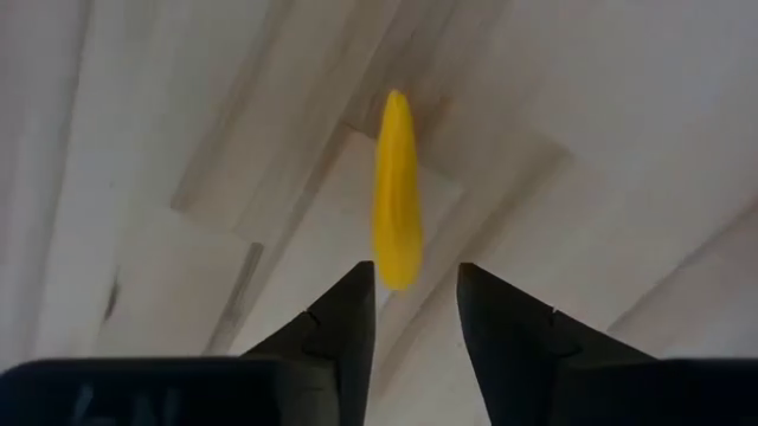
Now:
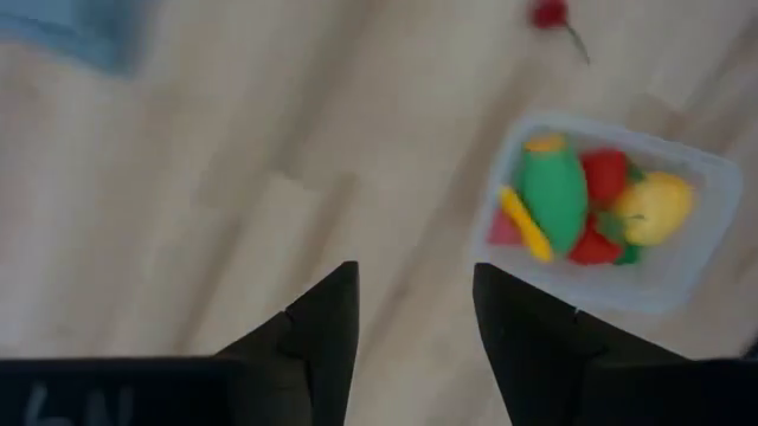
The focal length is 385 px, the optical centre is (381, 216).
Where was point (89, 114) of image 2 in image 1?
out of view
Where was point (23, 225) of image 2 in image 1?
out of view
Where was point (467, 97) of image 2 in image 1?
out of view
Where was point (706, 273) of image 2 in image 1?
out of view
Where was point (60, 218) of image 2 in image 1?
out of view
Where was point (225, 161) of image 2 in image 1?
[234, 101]
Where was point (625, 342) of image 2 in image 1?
on the gripper
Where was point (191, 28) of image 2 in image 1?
out of view
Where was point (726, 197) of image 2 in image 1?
out of view
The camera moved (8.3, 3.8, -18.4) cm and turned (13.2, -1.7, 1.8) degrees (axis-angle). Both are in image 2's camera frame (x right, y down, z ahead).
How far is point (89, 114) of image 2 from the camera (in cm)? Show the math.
In image 1: out of view, so can't triangulate
Depth ≈ 28.5 cm
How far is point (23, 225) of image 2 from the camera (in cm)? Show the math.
In image 1: out of view, so can't triangulate
Depth ≈ 30.7 cm
